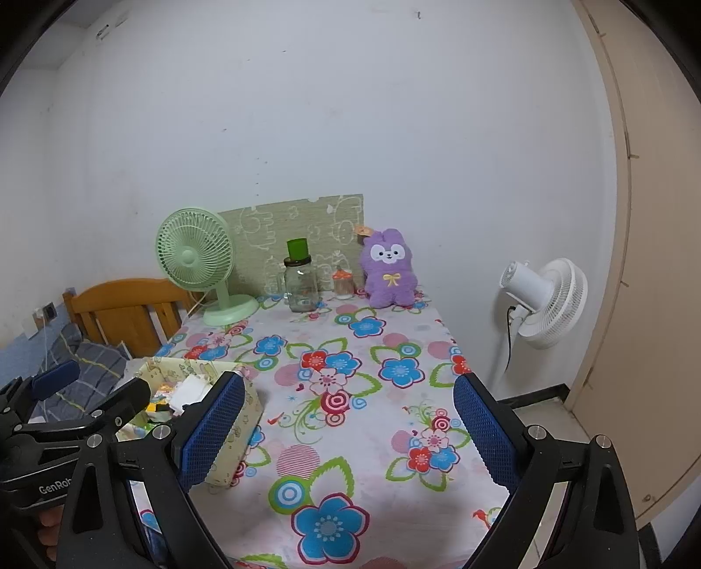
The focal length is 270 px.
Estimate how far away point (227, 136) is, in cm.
64.1
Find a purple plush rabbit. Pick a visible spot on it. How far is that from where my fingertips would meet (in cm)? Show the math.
Where the fingertips would meet: pixel (350, 374), depth ≈ 12.9 cm
Purple plush rabbit: pixel (390, 269), depth ≈ 68.6 cm
Ahead = object depth - fingertip depth = 68.6 - 12.9 = 55.7 cm
Right of the fingertips ≈ 10.8 cm
Down from the fingertips ≈ -11.4 cm
Distance = sqrt(ahead^2 + right^2 + down^2) = sqrt(55.7^2 + 10.8^2 + (-11.4)^2) = 57.9 cm
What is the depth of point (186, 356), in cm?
54.9
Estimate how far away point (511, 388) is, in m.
1.046
